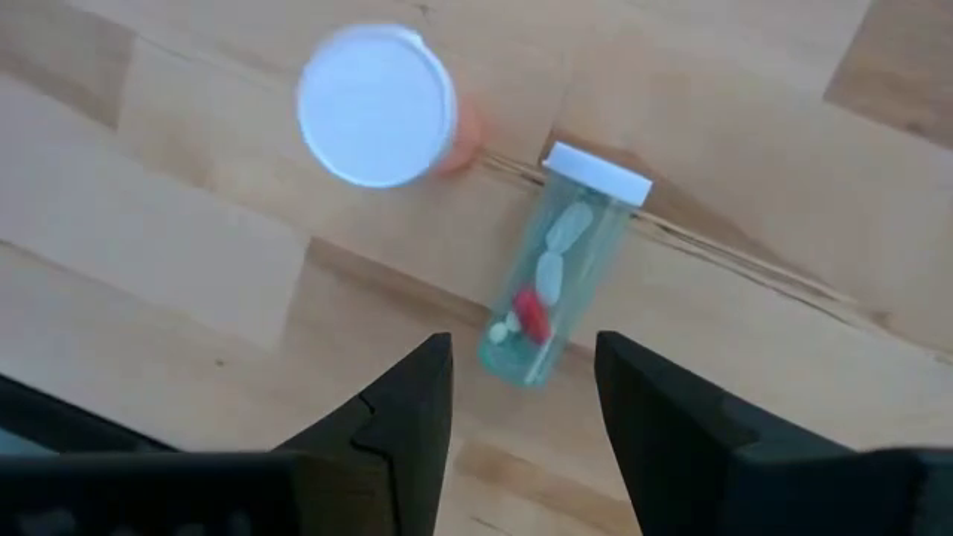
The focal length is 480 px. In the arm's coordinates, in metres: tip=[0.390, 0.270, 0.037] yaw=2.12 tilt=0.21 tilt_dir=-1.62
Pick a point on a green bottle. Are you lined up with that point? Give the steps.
Green bottle: at (554, 283)
Where the gripper would land: (542, 300)
Offset right in the image ≈ 0.003 m
Offset up in the image ≈ 0.005 m
Image right, in the arm's axes = (cos(yaw), sin(yaw)) = (cos(2.12), sin(2.12)) = (-0.522, 0.853)
Image up, in the arm's axes = (-sin(yaw), cos(yaw)) = (-0.853, -0.522)
Move = offset right × image right + offset up × image up = 0.003 × (-0.522, 0.853) + 0.005 × (-0.853, -0.522) = (-0.006, 0.000) m
Target = tip + move = (0.390, 0.270) + (-0.006, 0.000) = (0.384, 0.270) m
Distance to move = √((-0.006)² + 0.000²) = 0.006 m
Lined up (within 0.02 m)? 0.006 < 0.02, so yes
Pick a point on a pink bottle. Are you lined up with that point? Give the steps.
Pink bottle: at (384, 107)
Where the gripper would land: (542, 300)
Offset right in the image ≈ -0.023 m
Offset up in the image ≈ 0.050 m
Image right, in the arm's axes = (cos(yaw), sin(yaw)) = (cos(2.12), sin(2.12)) = (-0.522, 0.853)
Image up, in the arm's axes = (-sin(yaw), cos(yaw)) = (-0.853, -0.522)
Move = offset right × image right + offset up × image up = -0.023 × (-0.522, 0.853) + 0.050 × (-0.853, -0.522) = (-0.031, -0.046) m
Target = tip + move = (0.390, 0.270) + (-0.031, -0.046) = (0.359, 0.224) m
Distance to move = √((-0.031)² + (-0.046)²) = 0.055 m
Lined up (within 0.02 m)? 0.055 ≥ 0.02, so no
